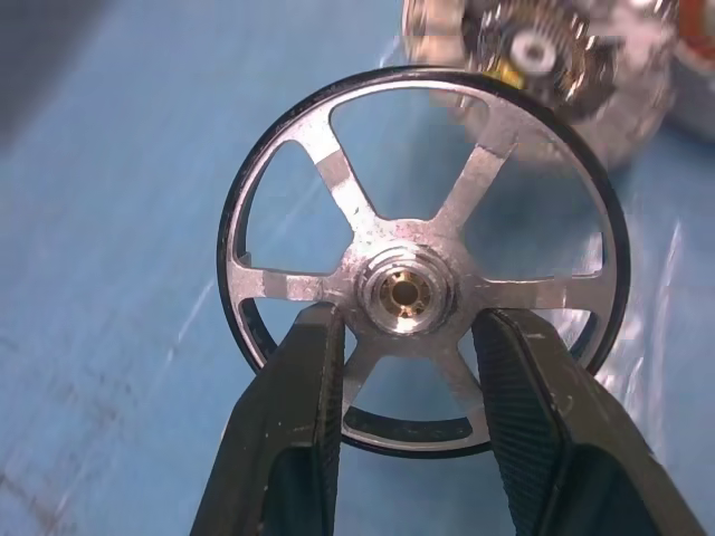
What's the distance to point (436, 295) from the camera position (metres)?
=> 0.090 m
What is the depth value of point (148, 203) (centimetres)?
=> 23.6 cm
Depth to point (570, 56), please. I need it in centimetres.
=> 14.2 cm
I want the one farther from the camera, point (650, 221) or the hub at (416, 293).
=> point (650, 221)
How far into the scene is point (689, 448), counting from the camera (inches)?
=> 5.1 in
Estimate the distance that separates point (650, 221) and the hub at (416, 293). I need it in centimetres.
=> 11.6 cm
